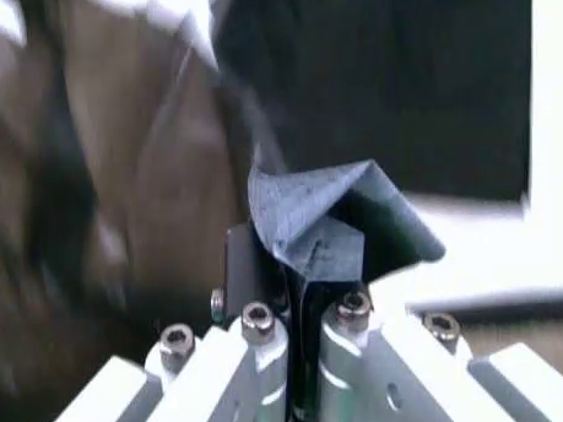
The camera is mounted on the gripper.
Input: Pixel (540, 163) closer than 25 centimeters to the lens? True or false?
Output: False.
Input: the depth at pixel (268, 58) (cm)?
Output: 42.6 centimeters.
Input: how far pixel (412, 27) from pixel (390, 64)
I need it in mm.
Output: 32 millimeters.
